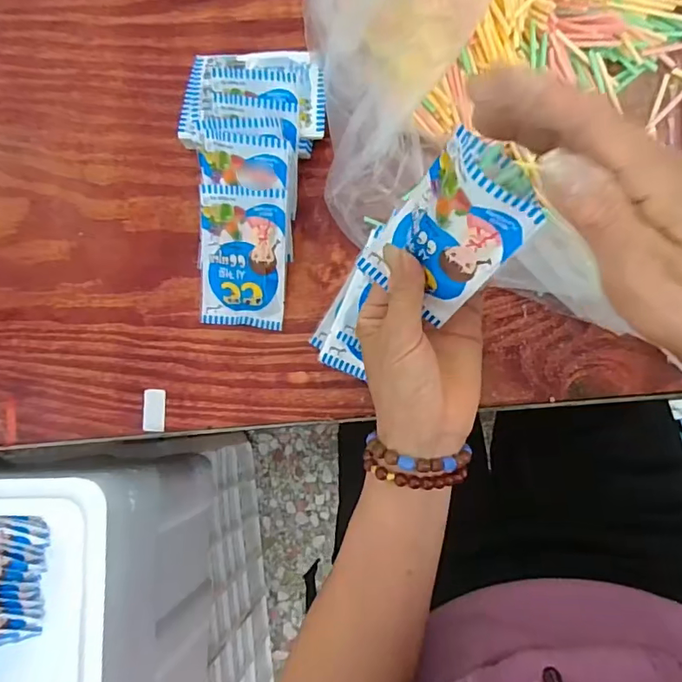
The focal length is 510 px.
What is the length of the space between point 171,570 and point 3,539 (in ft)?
0.678

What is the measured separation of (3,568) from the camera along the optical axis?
552mm

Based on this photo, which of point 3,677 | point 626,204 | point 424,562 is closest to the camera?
point 626,204

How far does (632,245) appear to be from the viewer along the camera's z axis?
19.8 centimetres

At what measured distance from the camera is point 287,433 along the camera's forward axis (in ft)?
3.350

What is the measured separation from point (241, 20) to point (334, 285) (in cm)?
23.9

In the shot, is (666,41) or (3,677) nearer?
(666,41)

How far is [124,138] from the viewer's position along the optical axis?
0.428 meters

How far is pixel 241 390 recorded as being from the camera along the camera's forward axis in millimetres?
395

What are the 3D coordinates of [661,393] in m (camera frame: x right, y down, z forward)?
(0.222, 0.036, 0.355)

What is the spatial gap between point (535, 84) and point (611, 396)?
24.1 cm

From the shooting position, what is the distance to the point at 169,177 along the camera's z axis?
1.366ft

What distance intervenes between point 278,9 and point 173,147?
0.470 ft

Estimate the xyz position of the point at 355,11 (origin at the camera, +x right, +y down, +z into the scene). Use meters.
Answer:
(0.010, -0.229, 0.357)

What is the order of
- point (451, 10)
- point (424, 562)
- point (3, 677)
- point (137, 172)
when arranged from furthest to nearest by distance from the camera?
point (3, 677), point (137, 172), point (451, 10), point (424, 562)

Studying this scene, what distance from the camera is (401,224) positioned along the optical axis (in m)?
0.287

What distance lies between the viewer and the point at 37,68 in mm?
445

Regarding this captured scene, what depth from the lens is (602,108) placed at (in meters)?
0.193

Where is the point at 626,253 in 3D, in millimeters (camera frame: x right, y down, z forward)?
(111, -34, 200)

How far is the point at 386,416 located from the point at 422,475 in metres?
0.040

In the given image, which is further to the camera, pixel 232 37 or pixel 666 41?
pixel 232 37

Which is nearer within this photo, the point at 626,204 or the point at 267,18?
the point at 626,204

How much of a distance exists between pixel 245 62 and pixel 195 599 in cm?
50.5
